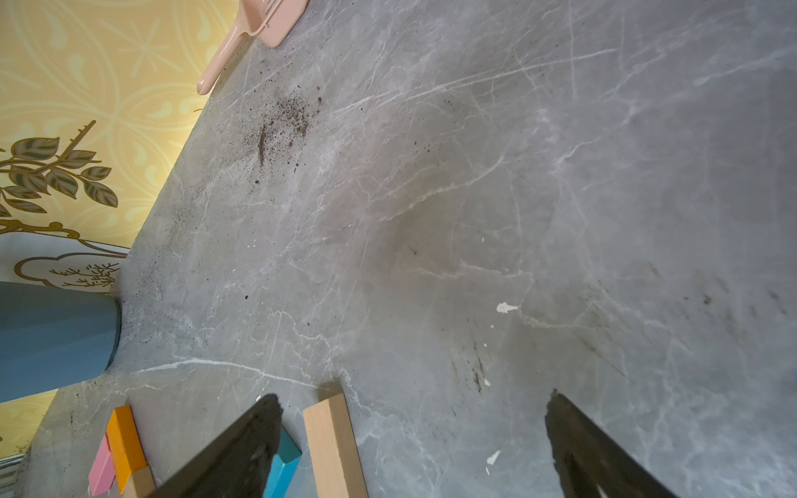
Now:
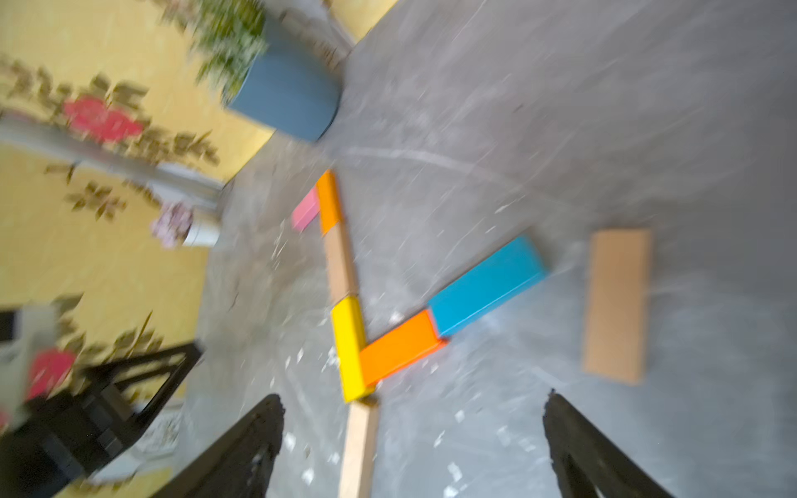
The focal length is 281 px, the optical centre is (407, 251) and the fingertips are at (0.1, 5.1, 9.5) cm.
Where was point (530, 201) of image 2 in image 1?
[272, 383]
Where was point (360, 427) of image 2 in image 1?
out of view
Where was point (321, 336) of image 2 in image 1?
out of view
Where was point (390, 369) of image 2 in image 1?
out of view
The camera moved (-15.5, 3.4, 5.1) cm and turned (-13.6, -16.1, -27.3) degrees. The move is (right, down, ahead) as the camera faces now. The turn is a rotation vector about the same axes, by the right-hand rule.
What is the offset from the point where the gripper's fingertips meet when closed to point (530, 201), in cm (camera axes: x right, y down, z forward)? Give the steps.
Same point in image 1: (272, 383)
Lens distortion: small
Without the rotation = (272, 383) rotated by (13.6, 16.1, 27.3) degrees = (339, 255)
Shift in x = 339 - 530 = -191 px
Pixels from centre = 339 - 407 = -68 px
Depth = (focal length · move right - pixels from centre · move ahead) / shift = (281 · (-15.5) - (-68) · 5.1) / (-191) = (-4355.5 - (-346.8)) / (-191) = -4008.7 / (-191) = 21.0 cm
Right of the camera ≈ 9.2 cm
Down from the camera ≈ -3.5 cm
From the fingertips = (right, down, depth) - fingertips = (9.2, -3.5, 21.0) - (0.1, 5.1, 9.5) = (9.1, -8.6, 11.5) cm
Between the fingers? no
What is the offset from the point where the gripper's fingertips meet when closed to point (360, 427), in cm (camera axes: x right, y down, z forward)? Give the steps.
Same point in image 1: out of view, so can't triangulate
Depth ≈ 24.7 cm
Right of the camera ≈ -4.2 cm
Down from the camera ≈ 14.5 cm
From the fingertips = (right, down, depth) - fingertips = (-4.2, 14.5, 24.7) - (0.1, 5.1, 9.5) = (-4.3, 9.4, 15.2) cm
Between the fingers? no
